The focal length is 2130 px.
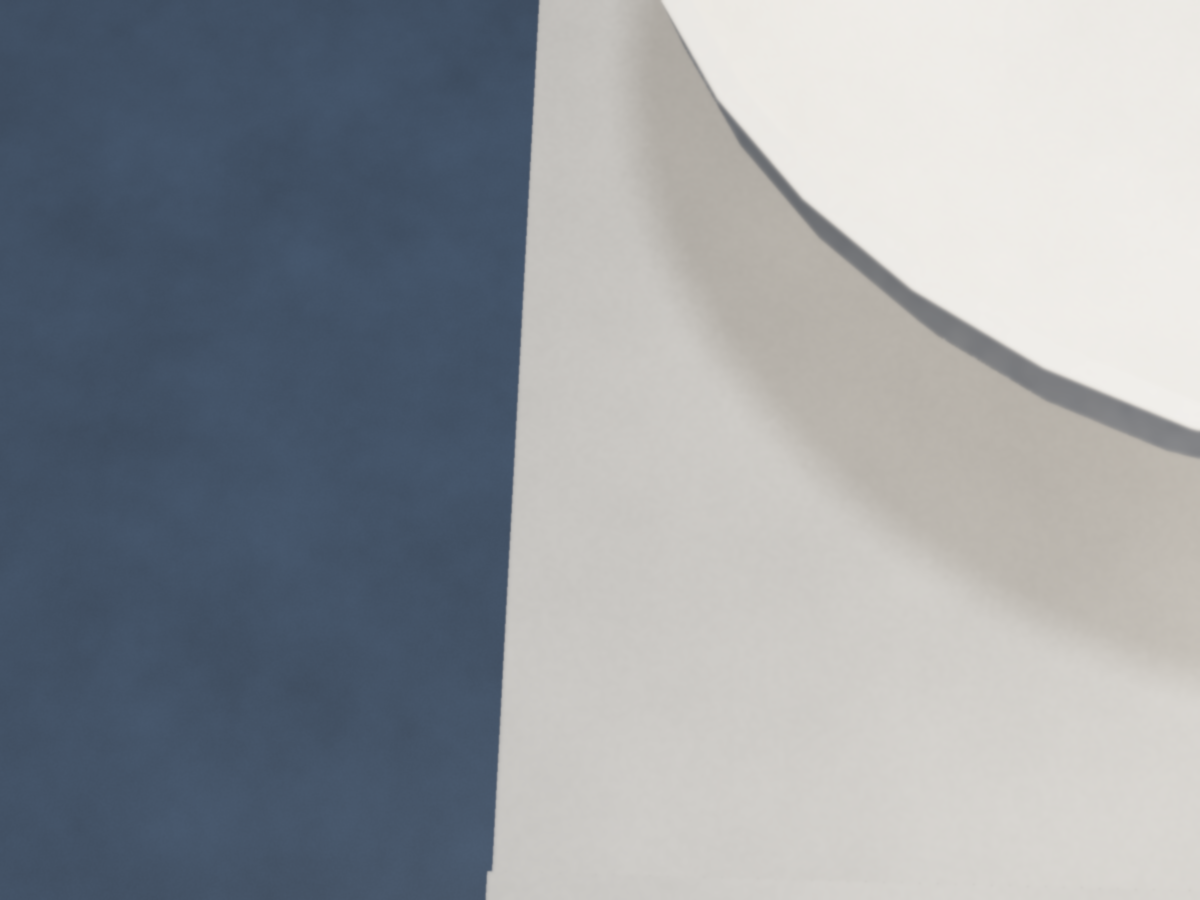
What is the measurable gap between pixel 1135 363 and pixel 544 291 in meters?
0.072

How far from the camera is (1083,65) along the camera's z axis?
0.277 m

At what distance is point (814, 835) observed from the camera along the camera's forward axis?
232 millimetres

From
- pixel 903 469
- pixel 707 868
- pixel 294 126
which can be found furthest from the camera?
pixel 294 126

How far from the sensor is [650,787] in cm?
23.5

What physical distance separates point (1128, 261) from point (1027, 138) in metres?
0.022

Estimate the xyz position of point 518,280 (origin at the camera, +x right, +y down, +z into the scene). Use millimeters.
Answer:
(-36, -75, 937)

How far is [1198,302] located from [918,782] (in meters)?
0.070

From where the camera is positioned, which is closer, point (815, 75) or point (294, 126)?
point (815, 75)

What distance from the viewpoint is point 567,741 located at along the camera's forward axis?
237 mm

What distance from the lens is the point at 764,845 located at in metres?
0.231

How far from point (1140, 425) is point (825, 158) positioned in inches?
2.27

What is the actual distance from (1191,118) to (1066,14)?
0.073 ft

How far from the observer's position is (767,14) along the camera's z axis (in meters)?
0.259

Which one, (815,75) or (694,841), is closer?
(694,841)

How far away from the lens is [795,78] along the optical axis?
10.10 inches

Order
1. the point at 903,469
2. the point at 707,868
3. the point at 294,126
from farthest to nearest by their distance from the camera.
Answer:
the point at 294,126 > the point at 903,469 > the point at 707,868

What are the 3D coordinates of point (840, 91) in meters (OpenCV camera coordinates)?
(0.030, -0.044, 0.263)

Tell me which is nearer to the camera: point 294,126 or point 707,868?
point 707,868

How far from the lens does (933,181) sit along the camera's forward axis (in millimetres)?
263

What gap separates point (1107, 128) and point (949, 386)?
1.66 inches

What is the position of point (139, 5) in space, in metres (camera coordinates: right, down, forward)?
(-0.218, -0.211, 1.010)

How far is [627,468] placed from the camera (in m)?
0.253
